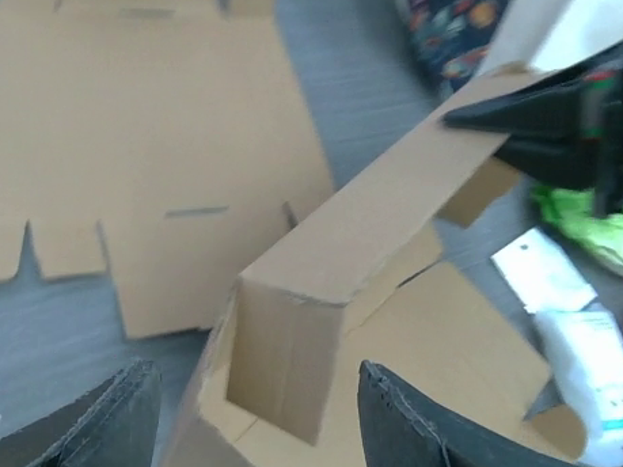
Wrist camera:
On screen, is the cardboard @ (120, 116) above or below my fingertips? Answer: above
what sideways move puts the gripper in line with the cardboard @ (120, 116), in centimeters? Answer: 14.0 to the left
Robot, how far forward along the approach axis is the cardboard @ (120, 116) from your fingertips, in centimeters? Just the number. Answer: 39.8
